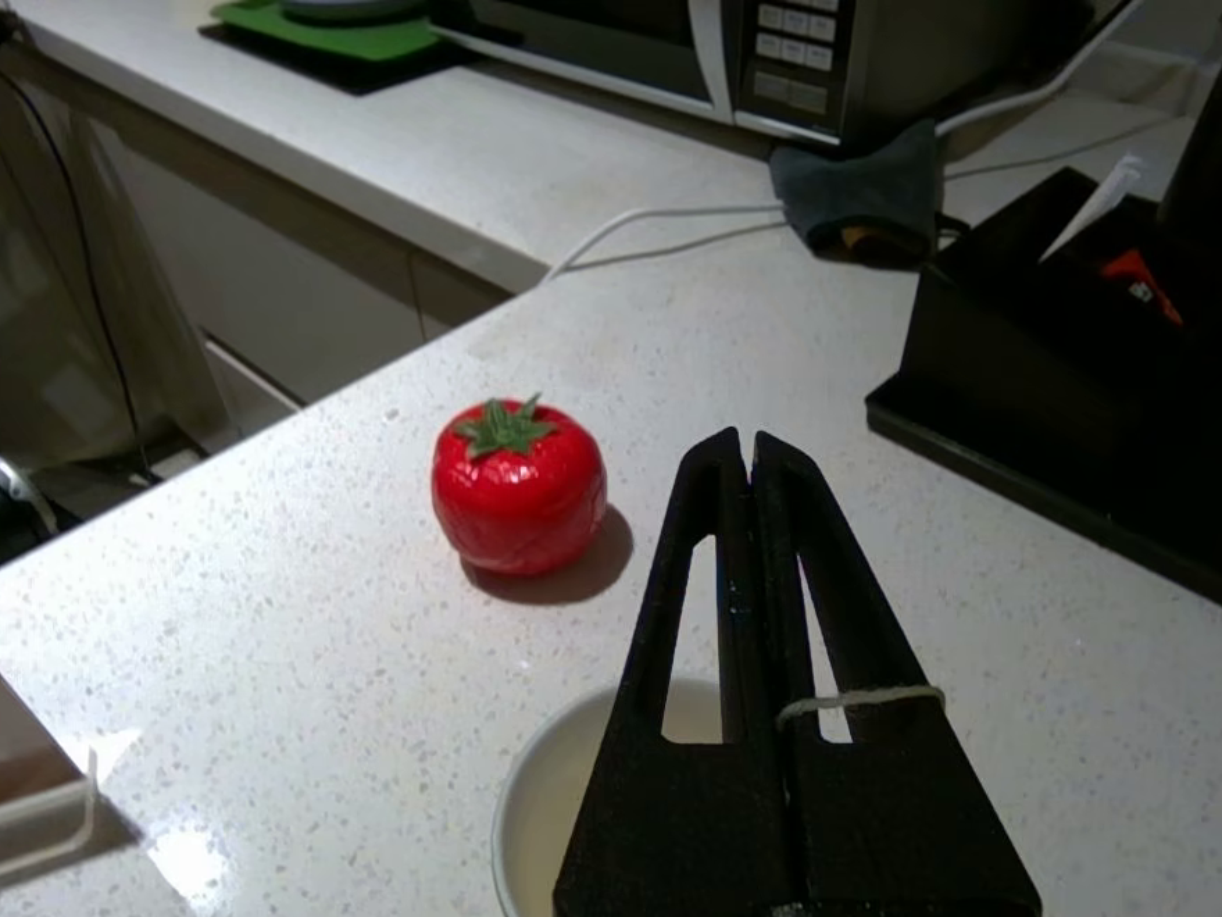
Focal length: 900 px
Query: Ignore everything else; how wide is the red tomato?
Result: Around 2.8 inches
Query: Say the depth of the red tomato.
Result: Around 14.6 inches
